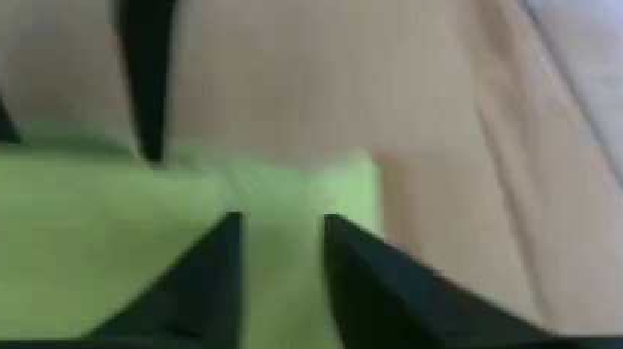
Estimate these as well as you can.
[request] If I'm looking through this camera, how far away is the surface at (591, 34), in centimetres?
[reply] 20.6 cm
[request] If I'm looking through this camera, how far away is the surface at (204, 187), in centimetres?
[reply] 15.7 cm
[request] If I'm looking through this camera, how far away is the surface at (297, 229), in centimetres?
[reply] 15.9 cm
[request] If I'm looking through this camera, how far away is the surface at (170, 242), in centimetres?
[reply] 15.0 cm
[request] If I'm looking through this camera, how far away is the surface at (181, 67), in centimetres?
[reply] 17.1 cm
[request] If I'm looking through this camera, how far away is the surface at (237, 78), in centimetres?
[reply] 17.4 cm
